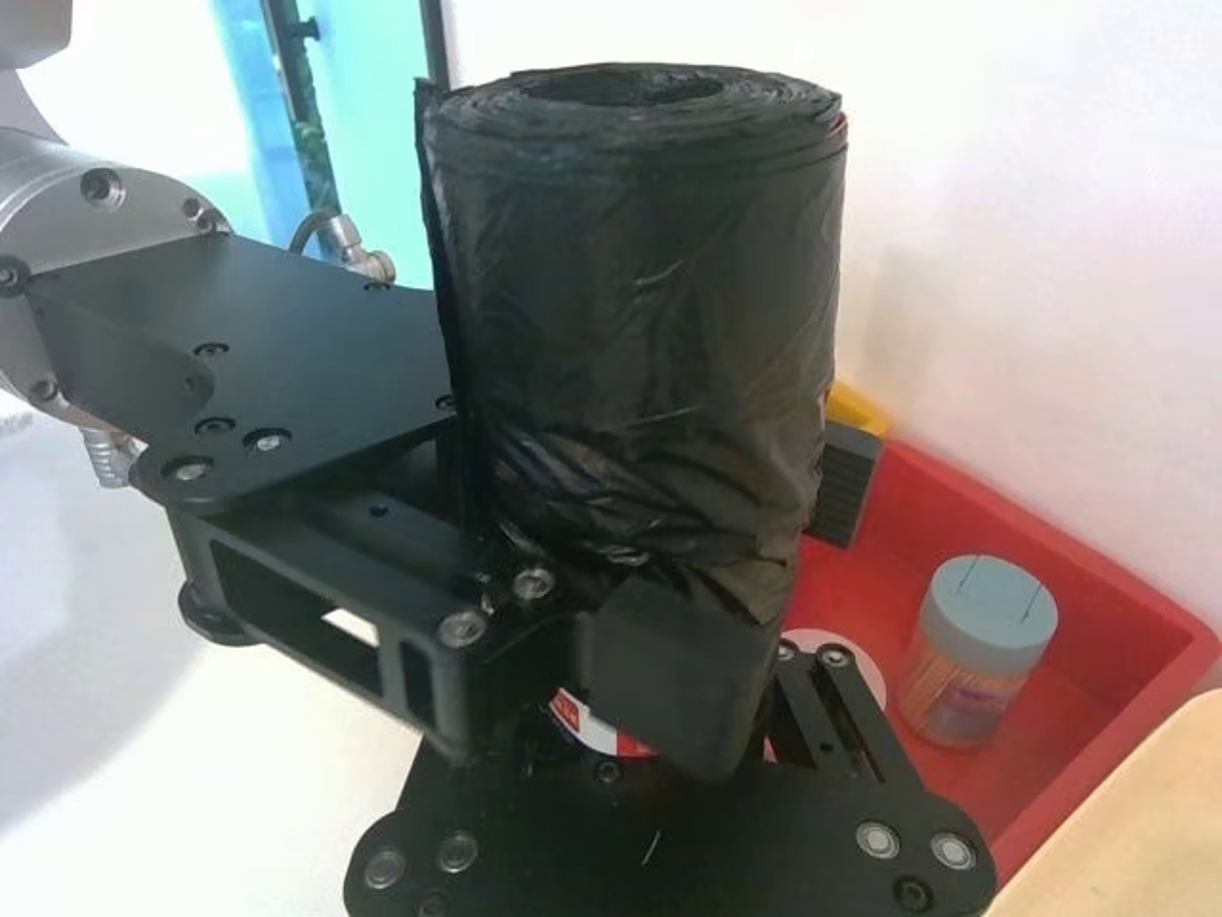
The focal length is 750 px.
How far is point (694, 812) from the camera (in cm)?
10.6
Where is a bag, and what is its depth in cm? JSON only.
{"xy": [652, 308], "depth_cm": 7.6}
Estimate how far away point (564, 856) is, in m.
0.101
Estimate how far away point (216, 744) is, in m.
0.354
